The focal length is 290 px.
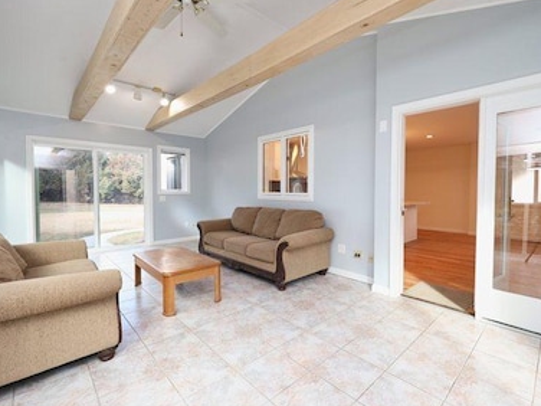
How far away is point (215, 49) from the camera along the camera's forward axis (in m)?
3.83

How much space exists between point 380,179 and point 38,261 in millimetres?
3386

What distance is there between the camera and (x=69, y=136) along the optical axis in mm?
5100

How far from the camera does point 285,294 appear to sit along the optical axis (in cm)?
310

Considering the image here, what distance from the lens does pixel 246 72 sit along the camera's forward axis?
3.04m

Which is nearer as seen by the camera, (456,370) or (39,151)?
(456,370)

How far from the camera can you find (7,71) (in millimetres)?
3899

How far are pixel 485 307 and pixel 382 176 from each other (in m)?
1.46

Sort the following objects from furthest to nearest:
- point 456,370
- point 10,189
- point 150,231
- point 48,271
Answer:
1. point 150,231
2. point 10,189
3. point 48,271
4. point 456,370

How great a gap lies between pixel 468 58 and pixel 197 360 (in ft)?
10.2

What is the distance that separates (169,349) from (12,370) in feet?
2.65

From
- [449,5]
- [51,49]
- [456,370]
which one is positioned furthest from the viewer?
[51,49]

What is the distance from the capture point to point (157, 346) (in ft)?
7.07

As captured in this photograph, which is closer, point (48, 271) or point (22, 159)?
point (48, 271)

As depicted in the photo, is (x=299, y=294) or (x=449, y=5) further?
(x=299, y=294)

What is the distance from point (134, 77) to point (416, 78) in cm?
367

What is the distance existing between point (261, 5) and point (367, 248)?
277 centimetres

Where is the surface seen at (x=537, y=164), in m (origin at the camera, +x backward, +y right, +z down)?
(-2.07, 2.08, -0.30)

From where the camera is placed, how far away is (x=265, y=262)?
3356mm

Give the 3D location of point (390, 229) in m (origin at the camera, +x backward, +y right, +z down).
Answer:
(-2.85, 1.25, 0.27)

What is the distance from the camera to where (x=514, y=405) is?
56.2 inches

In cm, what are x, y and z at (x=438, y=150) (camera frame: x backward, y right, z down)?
(-739, 457, -142)

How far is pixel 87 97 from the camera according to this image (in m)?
3.87
